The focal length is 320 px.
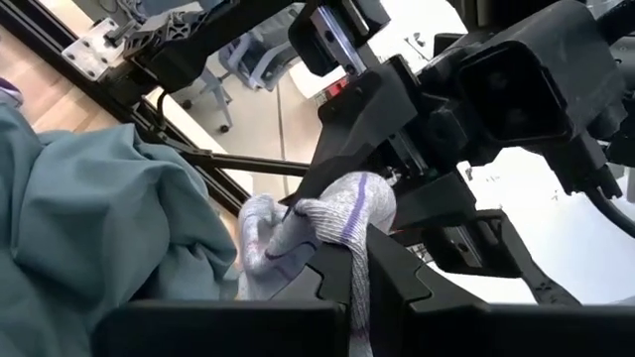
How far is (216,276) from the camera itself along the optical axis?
14.15 inches

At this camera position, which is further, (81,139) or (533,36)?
(81,139)

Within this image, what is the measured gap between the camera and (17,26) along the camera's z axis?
407 millimetres

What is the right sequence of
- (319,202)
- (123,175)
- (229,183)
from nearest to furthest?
(319,202) < (123,175) < (229,183)

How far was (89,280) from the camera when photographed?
0.840 ft

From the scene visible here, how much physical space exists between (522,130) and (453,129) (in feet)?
0.10

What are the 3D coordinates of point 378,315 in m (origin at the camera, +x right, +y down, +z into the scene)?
(0.014, 0.031, 0.075)

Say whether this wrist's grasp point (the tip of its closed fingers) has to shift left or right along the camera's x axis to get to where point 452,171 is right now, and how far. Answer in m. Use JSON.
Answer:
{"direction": "right", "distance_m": 0.061}

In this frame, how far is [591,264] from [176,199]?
3.73 metres

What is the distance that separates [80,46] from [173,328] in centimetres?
59.5

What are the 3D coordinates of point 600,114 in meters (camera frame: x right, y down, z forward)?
(0.123, -0.029, 0.139)

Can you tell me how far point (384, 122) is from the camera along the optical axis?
0.15 meters

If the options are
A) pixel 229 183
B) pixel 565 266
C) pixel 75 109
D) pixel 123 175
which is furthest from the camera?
pixel 565 266

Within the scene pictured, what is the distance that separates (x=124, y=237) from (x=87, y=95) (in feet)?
1.10

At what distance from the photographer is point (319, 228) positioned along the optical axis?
3.66 inches

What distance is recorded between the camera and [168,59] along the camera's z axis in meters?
0.45

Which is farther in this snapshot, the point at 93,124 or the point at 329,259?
the point at 93,124

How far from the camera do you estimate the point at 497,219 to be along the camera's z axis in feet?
0.60

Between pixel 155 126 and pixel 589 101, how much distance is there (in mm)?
566

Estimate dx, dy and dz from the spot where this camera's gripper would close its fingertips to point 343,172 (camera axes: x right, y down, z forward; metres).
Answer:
(0.001, -0.023, 0.037)

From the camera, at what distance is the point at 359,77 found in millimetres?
155

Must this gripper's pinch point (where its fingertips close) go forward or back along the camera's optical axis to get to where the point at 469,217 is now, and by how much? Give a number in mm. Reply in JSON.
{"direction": "forward", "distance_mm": 55}

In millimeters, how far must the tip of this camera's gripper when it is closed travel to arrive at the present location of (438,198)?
72

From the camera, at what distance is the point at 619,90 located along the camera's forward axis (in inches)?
5.57

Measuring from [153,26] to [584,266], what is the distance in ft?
12.29

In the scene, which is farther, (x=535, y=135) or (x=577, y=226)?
(x=577, y=226)

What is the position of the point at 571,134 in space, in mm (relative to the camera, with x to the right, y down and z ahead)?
(104, -19, 131)
